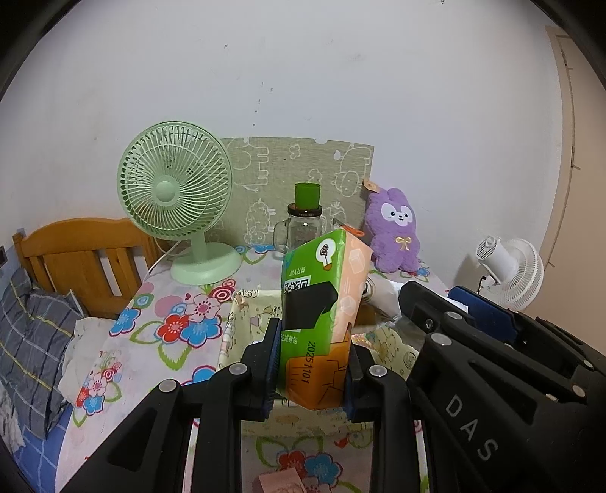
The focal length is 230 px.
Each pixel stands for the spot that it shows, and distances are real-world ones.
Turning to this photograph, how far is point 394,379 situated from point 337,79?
602 millimetres

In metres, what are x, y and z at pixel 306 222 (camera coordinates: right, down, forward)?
(0.002, -0.084, 0.460)

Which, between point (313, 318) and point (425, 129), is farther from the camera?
point (425, 129)

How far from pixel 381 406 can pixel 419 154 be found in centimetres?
66.0

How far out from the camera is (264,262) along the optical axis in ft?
1.767

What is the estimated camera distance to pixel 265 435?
193 mm

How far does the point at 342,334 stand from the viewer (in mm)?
80

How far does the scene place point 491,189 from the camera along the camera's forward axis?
1.980 feet

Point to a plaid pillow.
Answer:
(34,341)

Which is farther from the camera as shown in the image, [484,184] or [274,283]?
[484,184]

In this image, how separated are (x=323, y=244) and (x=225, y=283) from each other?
0.404 metres

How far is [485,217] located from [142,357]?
40.97 inches

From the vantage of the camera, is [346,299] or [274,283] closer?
[346,299]

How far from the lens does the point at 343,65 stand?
0.405 m

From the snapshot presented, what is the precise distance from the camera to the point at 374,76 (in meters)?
0.421

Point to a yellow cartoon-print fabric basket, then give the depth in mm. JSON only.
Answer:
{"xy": [242, 326], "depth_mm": 270}

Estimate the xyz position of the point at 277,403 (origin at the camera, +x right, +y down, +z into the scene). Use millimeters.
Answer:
(-22, 108, 158)

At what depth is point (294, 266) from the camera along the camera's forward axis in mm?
104

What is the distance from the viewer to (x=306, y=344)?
0.084 meters
